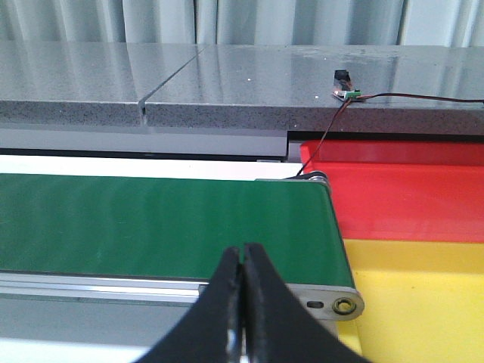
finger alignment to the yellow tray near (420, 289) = Right 16.3 cm / down 15.1 cm.
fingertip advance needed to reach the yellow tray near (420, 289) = 19.0 cm.
